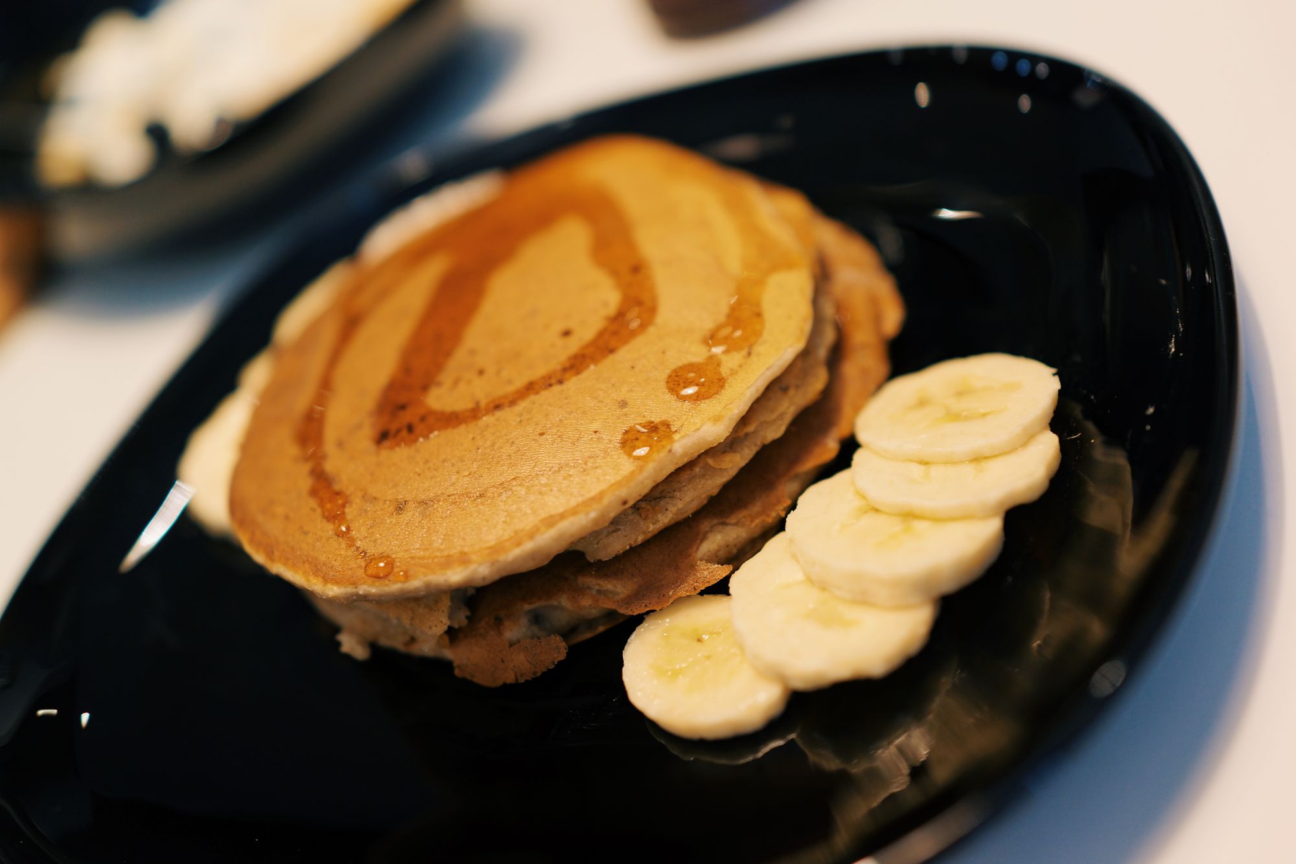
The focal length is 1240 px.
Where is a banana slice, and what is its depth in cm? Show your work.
Pixel: (884, 546)
Endpoints: (788, 531), (987, 564)
Apparent span = sqrt((987 - 788)**2 + (564 - 531)**2) = 202 px
Actual span ~ 3.1 cm
Distance = focal length * actual span / apparent span = 1240 * 3.1 / 202 = 19.0 cm
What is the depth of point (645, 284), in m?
0.24
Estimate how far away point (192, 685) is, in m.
0.24
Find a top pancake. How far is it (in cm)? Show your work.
Pixel: (520, 371)
Endpoints: (245, 542), (779, 216)
Apparent span = sqrt((779 - 245)**2 + (542 - 216)**2) = 626 px
Actual span ~ 11.8 cm
Distance = focal length * actual span / apparent span = 1240 * 11.8 / 626 = 23.4 cm
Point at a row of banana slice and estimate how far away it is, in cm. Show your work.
Pixel: (859, 553)
Endpoints: (661, 724), (1053, 374)
Apparent span = sqrt((1053 - 661)**2 + (724 - 374)**2) = 526 px
Actual span ~ 8.3 cm
Distance = focal length * actual span / apparent span = 1240 * 8.3 / 526 = 19.6 cm
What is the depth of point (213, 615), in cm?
25.0
